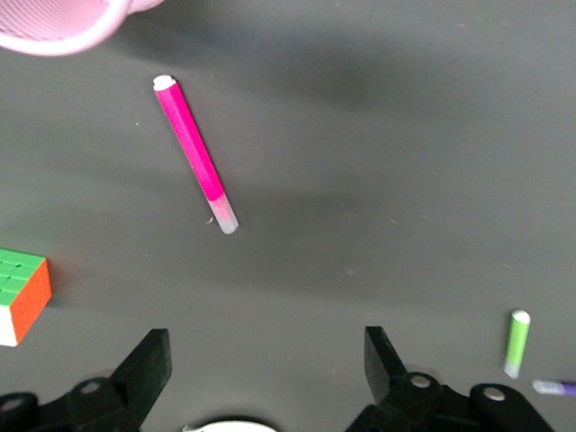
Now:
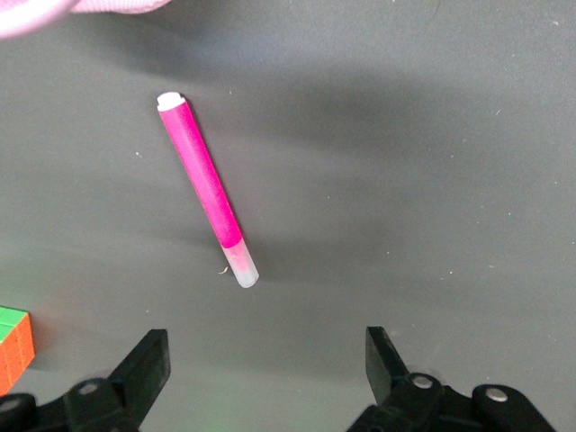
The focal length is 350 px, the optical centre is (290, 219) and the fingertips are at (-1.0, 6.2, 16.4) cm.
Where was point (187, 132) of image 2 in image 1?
[178, 108]
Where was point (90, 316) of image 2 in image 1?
[98, 260]
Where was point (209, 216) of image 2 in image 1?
[197, 174]
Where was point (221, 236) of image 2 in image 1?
[207, 191]
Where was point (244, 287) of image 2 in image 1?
[227, 233]
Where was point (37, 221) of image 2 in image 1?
[52, 180]
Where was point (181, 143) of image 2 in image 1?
[173, 117]
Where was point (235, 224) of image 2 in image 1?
[218, 182]
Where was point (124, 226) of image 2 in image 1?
[126, 183]
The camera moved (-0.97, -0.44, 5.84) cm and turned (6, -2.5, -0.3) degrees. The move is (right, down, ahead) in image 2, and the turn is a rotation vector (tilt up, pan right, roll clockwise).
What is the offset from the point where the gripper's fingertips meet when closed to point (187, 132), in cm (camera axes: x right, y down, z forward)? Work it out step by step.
Match in image 1: (178, 108)
Lens distortion: small, but the point shifts too little to triangulate reliably
Depth by eye: about 18.6 cm
Right of the camera = (x - centre x) * depth / focal length = (187 - 290) * 18.6 / 350 = -5.5 cm
Down from the camera = (y - centre y) * depth / focal length = (132 - 219) * 18.6 / 350 = -4.6 cm
From the fingertips = (right, down, depth) - fingertips = (-5.5, -4.6, 18.6) - (-1.0, 6.2, 16.4) = (-4.5, -10.8, 2.2) cm
Between the fingers? no
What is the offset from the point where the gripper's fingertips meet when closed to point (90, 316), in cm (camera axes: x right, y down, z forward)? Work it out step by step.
Match in image 1: (98, 260)
Lens distortion: small
Without the rotation = (98, 260) rotated by (-6, 2.5, 0.3) degrees = (114, 295)
Shift in x = 114 - 90 = 24 px
Pixels from centre = 114 - 290 = -176 px
Depth = (focal length * move right - pixels from centre * move ahead) / shift = (350 * (-0.97) - (-176) * 5.84) / 24 = (-339.5 - (-1027.84)) / 24 = 688.34 / 24 = 28.7 cm
Right of the camera: about -16.6 cm
Down from the camera: about 8.0 cm
From the fingertips = (right, down, depth) - fingertips = (-16.6, 8.0, 28.7) - (-1.0, 6.2, 16.4) = (-15.6, 1.8, 12.3) cm
Between the fingers? no
